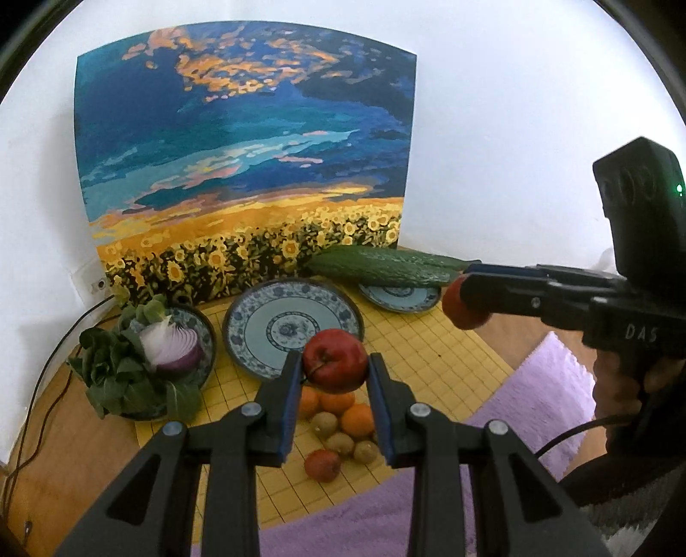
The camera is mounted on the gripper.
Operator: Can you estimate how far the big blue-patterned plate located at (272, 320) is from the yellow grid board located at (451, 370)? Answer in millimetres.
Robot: 245 mm
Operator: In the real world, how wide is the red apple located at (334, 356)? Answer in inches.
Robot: 1.1 in
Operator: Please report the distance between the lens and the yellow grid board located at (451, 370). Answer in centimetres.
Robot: 30.5 cm
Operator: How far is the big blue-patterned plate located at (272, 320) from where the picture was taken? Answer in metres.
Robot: 0.341 m
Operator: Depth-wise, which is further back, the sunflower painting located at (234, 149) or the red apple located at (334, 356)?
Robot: the sunflower painting
